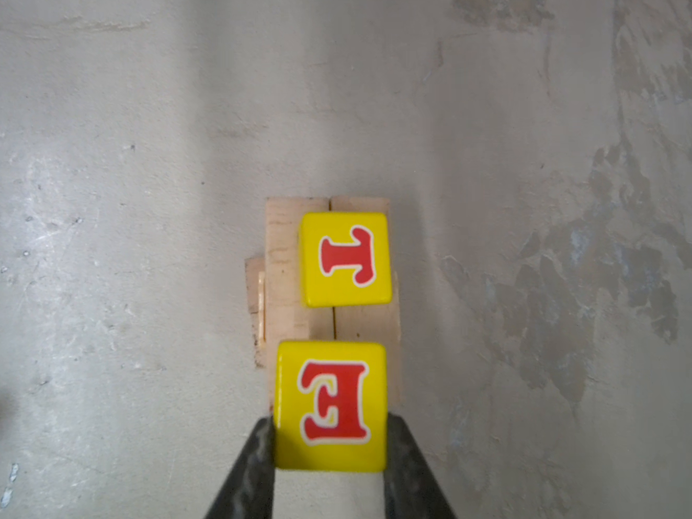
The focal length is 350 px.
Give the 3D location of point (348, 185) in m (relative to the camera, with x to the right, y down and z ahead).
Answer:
(0.001, -0.040, 0.200)

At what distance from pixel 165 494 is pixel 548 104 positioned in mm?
306

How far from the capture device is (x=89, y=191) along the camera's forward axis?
166mm

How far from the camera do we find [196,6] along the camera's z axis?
7.38 inches

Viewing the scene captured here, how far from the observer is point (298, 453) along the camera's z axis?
3.46 inches

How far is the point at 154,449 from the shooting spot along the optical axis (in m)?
0.165

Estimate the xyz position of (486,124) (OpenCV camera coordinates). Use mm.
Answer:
(89, -81, 227)

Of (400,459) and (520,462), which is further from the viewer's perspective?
(520,462)

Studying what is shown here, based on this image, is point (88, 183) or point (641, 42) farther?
point (641, 42)

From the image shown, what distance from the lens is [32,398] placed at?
15.4 centimetres

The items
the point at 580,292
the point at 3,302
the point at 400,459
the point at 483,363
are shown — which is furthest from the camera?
the point at 580,292

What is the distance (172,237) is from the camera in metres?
0.174

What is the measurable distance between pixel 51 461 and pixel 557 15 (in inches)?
15.13

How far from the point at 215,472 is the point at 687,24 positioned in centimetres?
43.7

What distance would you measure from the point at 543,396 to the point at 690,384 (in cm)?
11.2

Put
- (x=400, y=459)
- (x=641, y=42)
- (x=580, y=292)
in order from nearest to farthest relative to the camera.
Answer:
(x=400, y=459), (x=580, y=292), (x=641, y=42)

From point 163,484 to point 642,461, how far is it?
0.901 feet

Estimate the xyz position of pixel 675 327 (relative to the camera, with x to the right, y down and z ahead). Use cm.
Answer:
(21.7, 4.1, 24.8)

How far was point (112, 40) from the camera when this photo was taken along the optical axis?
0.175 metres

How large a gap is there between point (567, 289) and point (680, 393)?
0.101m

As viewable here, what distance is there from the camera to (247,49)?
192 mm

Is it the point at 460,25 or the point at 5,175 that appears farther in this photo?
the point at 460,25

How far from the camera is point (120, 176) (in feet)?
0.560
